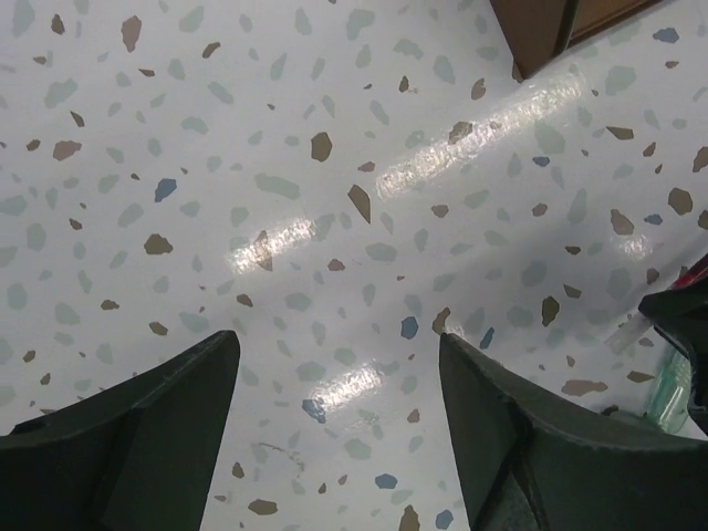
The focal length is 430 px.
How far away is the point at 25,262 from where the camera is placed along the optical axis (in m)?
0.30

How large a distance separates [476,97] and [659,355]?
216 mm

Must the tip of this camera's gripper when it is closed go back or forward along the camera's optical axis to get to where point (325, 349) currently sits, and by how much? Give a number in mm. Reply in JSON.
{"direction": "forward", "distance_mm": 152}

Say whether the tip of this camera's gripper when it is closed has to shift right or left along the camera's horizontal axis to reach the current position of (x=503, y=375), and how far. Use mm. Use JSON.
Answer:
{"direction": "right", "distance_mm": 42}

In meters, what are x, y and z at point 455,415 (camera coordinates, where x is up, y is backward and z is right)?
(-0.042, -0.124, 0.027)

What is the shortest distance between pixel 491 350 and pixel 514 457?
0.23 metres

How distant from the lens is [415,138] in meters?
0.28

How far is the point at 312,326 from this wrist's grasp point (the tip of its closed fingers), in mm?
153

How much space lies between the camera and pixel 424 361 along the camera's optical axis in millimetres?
299

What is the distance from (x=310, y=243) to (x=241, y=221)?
4.9 cm

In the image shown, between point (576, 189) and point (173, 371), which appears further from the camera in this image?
point (576, 189)

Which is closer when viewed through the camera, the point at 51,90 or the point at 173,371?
the point at 173,371

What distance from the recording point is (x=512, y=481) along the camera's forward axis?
8.0cm

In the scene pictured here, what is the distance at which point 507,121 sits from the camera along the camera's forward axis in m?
0.28

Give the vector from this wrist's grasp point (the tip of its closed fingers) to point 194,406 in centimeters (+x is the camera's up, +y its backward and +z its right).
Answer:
(-1.0, 4.1, -3.3)

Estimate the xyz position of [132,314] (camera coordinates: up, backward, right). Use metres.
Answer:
(-0.032, -0.301, -0.161)

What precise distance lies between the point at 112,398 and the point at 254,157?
0.23 m

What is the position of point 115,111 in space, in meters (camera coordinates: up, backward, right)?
(0.106, -0.286, -0.164)

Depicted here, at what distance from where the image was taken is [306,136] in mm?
285

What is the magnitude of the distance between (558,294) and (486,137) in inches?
4.57

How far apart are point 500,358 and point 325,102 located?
0.21m

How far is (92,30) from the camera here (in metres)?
0.28

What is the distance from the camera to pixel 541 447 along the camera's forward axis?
68mm

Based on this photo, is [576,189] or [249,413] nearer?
[576,189]

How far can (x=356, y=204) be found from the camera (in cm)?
28.9
